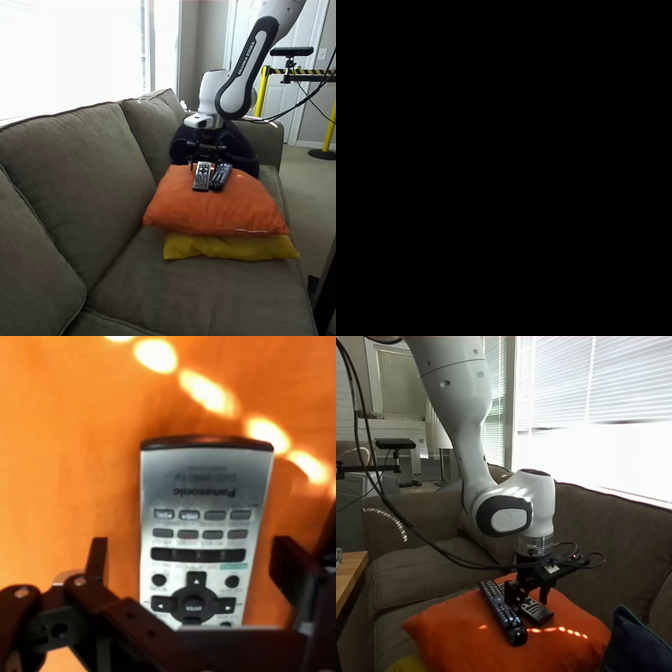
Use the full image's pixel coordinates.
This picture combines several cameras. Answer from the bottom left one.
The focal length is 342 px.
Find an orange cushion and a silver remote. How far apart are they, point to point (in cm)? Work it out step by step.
Orange cushion: at (23, 490), depth: about 15.8 cm
Silver remote: at (202, 522), depth: about 13.7 cm
Difference in the image plane: about 8.0 cm
Depth difference = 15.8 - 13.7 = 2.1 cm
Straight-line distance = sqrt(difference in the image plane^2 + depth difference^2) = sqrt(8.0^2 + 2.1^2) = 8.3 cm
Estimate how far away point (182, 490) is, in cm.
13.2
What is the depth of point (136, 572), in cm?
16.5
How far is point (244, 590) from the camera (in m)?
0.153
